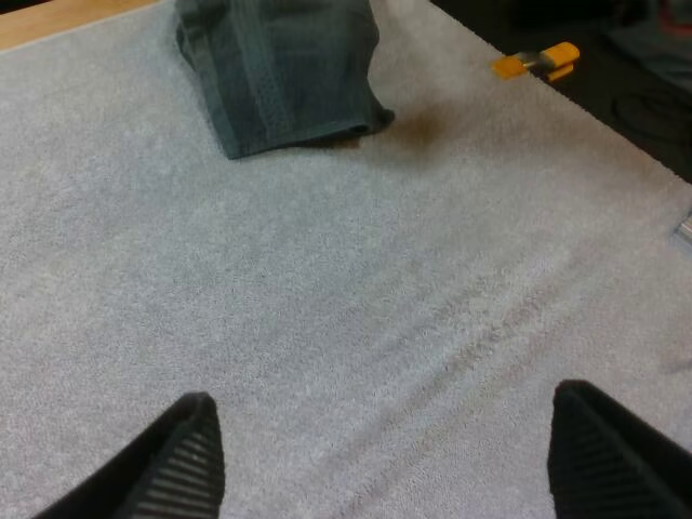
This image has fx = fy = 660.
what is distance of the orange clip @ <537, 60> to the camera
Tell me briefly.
It's about 29.4 inches away.
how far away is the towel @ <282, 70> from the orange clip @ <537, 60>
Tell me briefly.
They're about 12.8 inches apart.
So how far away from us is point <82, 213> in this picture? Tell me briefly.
Approximately 19.9 inches.
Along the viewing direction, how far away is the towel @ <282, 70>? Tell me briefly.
It's about 22.6 inches away.
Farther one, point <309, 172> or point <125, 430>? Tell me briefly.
I think point <309, 172>.
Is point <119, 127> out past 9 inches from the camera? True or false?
True
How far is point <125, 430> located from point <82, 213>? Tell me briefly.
Around 7.2 inches.
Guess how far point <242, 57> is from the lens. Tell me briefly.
Estimated at 22.7 inches.
